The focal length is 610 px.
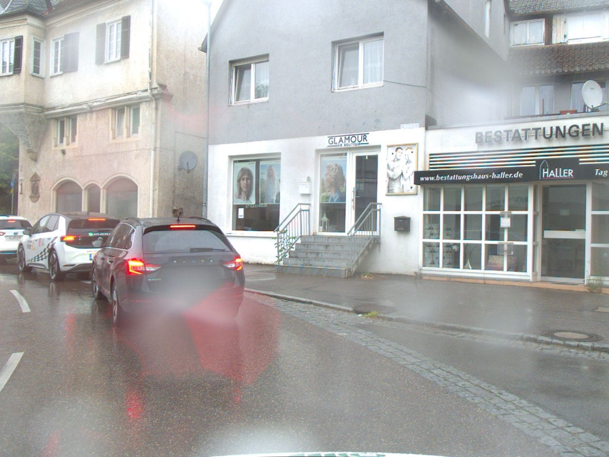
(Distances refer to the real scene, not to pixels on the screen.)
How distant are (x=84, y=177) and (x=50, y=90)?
13.3 feet

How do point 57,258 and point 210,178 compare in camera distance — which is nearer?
point 57,258

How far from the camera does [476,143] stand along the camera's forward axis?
15099 millimetres

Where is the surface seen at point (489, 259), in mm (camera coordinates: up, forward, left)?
(-735, 15095, -4552)

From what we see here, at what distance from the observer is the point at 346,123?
17102mm

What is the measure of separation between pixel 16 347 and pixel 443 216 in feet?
34.1

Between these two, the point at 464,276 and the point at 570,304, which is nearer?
the point at 570,304

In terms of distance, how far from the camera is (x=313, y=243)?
16697mm

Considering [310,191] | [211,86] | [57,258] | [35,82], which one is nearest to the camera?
[57,258]

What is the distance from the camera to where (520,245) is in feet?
48.4

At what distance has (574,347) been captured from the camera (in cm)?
776

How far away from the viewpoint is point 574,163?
13.3 metres

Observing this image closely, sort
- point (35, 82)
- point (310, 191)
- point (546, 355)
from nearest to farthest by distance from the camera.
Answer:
point (546, 355)
point (310, 191)
point (35, 82)

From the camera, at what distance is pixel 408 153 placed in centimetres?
1599

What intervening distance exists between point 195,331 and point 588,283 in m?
9.08

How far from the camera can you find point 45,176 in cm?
2647

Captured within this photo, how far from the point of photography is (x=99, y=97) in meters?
23.5

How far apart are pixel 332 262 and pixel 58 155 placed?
50.6 ft

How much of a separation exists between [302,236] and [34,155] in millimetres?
15182

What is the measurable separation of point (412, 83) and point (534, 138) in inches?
135

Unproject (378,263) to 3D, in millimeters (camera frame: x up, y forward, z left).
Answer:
(-890, 16465, -1984)

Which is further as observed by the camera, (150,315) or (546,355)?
(150,315)

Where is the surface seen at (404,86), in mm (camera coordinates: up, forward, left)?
(3557, 16119, -2625)
